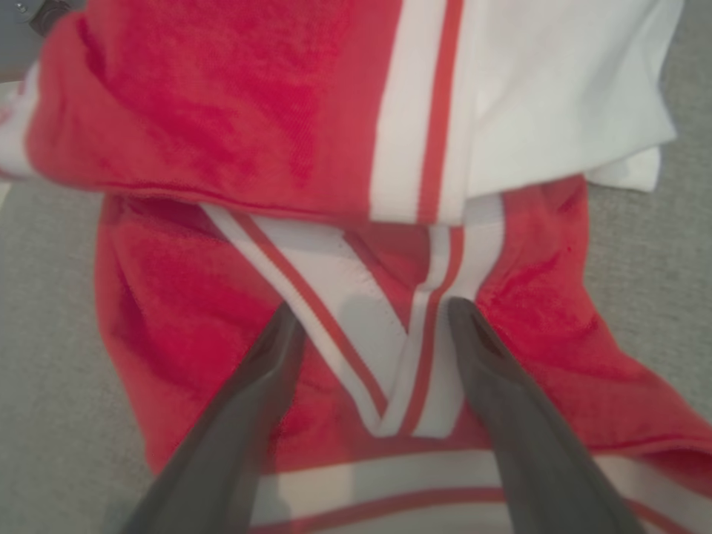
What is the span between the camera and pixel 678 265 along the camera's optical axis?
98mm

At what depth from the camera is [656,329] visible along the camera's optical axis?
0.308 feet

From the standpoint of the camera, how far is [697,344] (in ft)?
0.303

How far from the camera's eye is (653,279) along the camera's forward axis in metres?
0.097

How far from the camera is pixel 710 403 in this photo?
0.290 ft

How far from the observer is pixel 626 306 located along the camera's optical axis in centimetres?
9.6

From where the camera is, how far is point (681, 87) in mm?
111

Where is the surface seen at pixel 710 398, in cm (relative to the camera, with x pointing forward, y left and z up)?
(8.9, -9.8, -3.6)

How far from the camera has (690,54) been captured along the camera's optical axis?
4.51 inches

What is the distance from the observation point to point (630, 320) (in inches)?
3.73

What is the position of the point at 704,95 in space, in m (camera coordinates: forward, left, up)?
(0.110, -0.116, 0.058)
